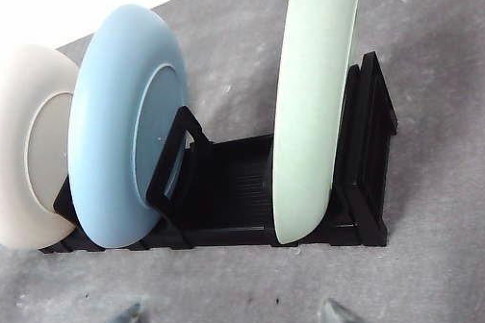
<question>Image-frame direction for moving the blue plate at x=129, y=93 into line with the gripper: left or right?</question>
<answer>right</answer>
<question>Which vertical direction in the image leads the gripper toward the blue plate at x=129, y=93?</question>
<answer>up</answer>
